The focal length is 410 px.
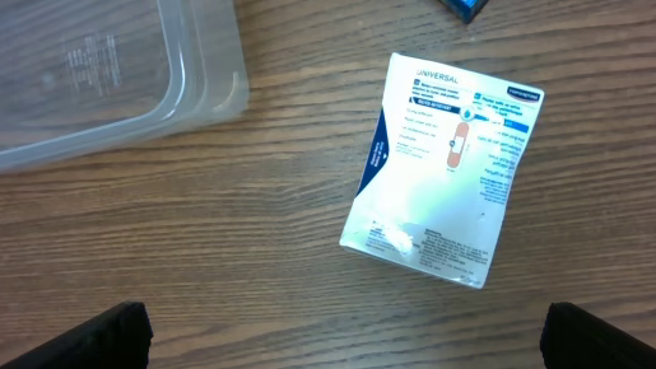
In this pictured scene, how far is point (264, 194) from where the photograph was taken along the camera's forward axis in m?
0.276

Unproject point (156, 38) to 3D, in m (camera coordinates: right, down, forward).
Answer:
(-0.117, -0.100, 0.281)

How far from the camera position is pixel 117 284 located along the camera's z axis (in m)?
0.307

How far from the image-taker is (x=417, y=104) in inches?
8.45

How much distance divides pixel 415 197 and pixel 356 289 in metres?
0.086

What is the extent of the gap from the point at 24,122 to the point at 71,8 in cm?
9.2

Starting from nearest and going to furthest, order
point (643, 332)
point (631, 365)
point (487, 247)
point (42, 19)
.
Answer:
point (631, 365) → point (487, 247) → point (643, 332) → point (42, 19)

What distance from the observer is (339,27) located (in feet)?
0.837

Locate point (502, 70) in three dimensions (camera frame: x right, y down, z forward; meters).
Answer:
(0.103, -0.067, 0.237)

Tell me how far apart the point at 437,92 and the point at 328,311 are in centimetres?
15.7

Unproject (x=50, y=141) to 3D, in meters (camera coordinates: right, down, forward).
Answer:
(-0.123, -0.019, 0.185)

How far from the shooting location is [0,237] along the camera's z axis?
1.068ft

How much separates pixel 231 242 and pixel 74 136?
127mm

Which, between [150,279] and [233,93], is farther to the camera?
[150,279]

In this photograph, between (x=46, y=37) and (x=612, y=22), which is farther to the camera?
(x=46, y=37)

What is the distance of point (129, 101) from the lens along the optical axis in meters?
0.290

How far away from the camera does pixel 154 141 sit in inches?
11.42

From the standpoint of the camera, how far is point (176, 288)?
0.297 m

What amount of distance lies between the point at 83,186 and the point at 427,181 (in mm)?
248

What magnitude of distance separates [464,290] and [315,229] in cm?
10.1

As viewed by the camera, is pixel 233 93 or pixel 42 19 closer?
pixel 233 93

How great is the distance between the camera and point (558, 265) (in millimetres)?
241

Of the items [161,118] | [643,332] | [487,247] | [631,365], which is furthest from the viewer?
[643,332]
